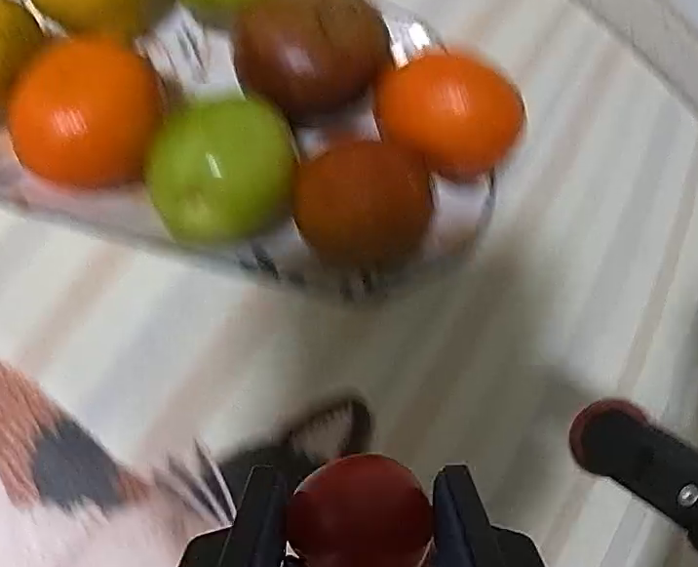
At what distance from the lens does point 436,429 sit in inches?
10.16

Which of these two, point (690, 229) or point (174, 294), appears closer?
point (174, 294)

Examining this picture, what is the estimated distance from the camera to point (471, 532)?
9.4cm

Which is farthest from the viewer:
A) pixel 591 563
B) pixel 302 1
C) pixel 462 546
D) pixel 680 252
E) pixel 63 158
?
pixel 680 252

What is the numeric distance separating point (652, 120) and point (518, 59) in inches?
4.43

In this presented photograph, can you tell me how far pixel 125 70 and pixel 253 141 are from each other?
0.058 metres

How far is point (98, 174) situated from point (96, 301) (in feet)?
0.179

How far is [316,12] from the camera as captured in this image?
8.83 inches

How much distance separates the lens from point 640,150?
0.354m

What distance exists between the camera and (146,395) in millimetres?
225

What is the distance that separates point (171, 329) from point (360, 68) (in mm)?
130

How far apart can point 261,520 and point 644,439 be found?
104 millimetres

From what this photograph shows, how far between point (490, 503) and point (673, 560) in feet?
0.442

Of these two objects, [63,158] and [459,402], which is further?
[459,402]

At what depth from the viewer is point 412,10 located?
325 millimetres

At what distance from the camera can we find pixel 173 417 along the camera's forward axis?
22.6cm

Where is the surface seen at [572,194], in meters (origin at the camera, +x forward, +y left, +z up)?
(0.322, -0.127, 0.052)

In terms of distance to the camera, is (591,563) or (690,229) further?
(690,229)

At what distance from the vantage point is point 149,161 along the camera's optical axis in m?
0.205

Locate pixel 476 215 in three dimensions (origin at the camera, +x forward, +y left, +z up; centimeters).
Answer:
(26.4, -5.7, 3.1)

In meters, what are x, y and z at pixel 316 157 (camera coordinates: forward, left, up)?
(0.220, 0.012, 0.047)

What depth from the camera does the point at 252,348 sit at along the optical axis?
0.800 ft

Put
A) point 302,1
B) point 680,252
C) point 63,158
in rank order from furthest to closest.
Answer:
1. point 680,252
2. point 302,1
3. point 63,158
